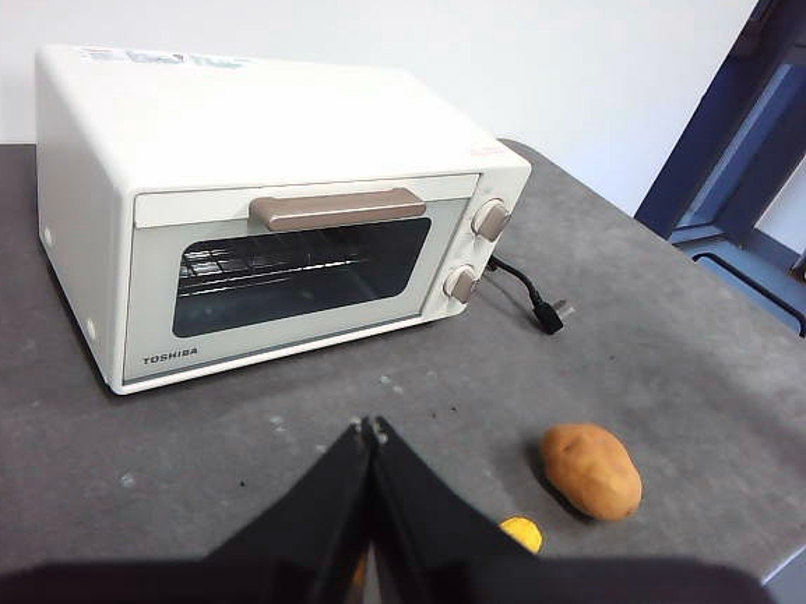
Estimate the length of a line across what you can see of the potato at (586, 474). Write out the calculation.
Physical span ≈ 6.4 cm
Endpoints: (565, 496), (620, 442)
Span in the image = √((620 - 565)² + (496 - 442)²) = 77 px
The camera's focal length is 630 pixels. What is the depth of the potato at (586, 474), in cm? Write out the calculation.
Distance from the camera = focal length · physical span / span in the image = 630 · 6.4 / 77 = 52.4 cm
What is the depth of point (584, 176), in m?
1.570
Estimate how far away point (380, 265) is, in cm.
60.6
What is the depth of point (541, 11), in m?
1.120
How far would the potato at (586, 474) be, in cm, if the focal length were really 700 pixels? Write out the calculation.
Distance from the camera = focal length · physical span / span in the image = 700 · 6.4 / 77 = 58.2 cm
